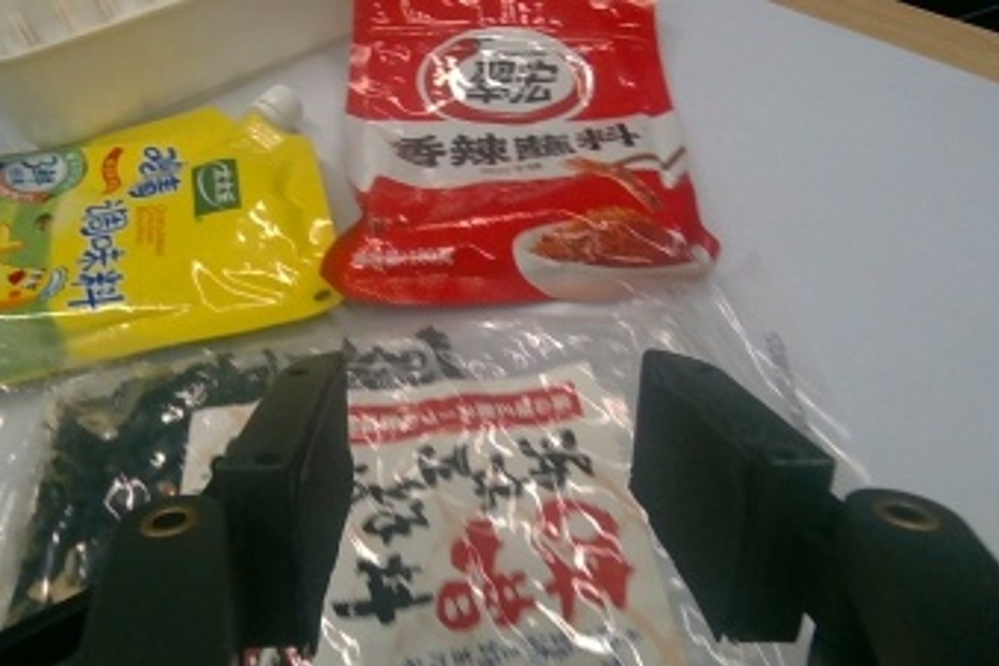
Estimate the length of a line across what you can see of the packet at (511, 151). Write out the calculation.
Real size ≈ 14.9 cm
Endpoints: (352, 151), (685, 151)
Size in pixels = 685 - 352 = 333 px
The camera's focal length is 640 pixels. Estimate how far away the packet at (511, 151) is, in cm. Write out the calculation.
Distance from the camera = focal length * real size / size in pixels = 640 * 14.9 / 333 = 28.6 cm
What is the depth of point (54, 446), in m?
0.195
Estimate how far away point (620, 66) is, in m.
0.324
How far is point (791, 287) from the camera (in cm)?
24.4
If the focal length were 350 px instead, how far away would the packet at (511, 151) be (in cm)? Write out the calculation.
Distance from the camera = focal length * real size / size in pixels = 350 * 14.9 / 333 = 15.7 cm
